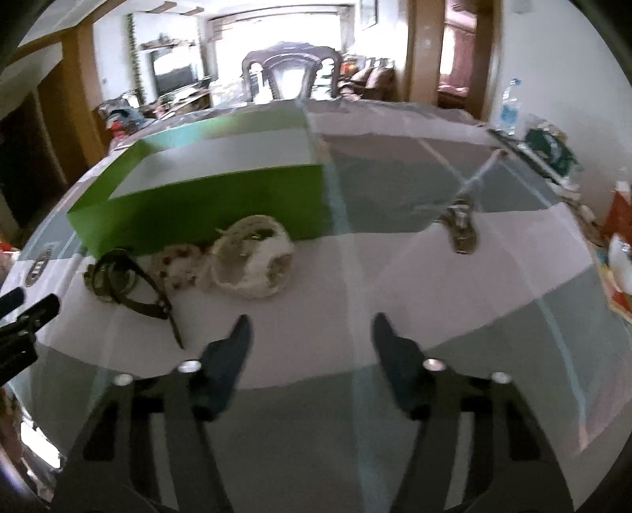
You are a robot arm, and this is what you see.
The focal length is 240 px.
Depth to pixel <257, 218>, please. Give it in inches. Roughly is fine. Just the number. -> 7
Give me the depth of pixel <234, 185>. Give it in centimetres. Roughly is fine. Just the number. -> 17
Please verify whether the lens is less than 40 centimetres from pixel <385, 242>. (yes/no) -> Yes
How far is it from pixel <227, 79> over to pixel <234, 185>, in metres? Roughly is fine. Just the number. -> 5.21
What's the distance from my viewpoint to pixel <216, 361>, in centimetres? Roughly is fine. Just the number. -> 8
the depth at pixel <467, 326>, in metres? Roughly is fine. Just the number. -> 0.14
